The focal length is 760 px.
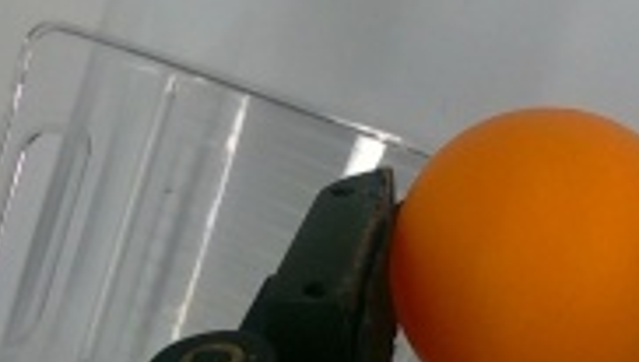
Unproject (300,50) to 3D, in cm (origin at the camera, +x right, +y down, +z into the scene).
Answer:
(-0.7, -5.3, 32.0)

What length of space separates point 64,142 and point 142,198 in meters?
0.047

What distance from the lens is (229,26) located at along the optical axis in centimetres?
33.3

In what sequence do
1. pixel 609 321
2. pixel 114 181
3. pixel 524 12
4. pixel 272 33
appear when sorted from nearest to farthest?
pixel 609 321
pixel 524 12
pixel 272 33
pixel 114 181

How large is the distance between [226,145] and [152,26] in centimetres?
6.3

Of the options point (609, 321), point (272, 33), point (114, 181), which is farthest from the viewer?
point (114, 181)

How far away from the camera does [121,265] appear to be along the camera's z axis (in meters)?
0.356

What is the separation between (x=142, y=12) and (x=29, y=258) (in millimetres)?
123

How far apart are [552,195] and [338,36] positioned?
0.245m

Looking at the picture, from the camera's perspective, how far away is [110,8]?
0.358m

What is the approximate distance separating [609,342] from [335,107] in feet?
0.806

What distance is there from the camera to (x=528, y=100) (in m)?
0.280

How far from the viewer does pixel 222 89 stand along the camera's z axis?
0.334 m

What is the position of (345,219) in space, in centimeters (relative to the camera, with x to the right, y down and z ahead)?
(0.3, 0.4, 8.8)

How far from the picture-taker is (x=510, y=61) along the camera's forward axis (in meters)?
0.283

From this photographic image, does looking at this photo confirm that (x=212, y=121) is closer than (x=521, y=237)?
No

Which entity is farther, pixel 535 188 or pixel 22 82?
pixel 22 82

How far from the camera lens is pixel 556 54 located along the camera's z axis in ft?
0.904

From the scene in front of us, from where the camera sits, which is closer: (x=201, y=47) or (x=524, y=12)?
(x=524, y=12)

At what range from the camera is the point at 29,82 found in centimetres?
37.6

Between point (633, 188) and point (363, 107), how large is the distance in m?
0.234

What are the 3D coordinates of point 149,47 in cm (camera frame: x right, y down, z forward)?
(-7.1, -5.7, 34.9)

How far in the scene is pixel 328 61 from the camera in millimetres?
314
